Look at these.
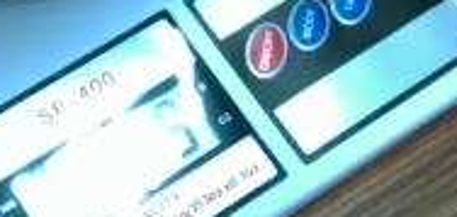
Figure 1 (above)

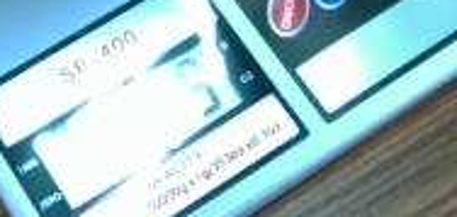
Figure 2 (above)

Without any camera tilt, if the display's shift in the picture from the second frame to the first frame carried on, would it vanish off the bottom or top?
Bottom.
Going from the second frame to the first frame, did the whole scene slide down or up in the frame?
Down.
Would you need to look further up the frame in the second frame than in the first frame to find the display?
Yes.
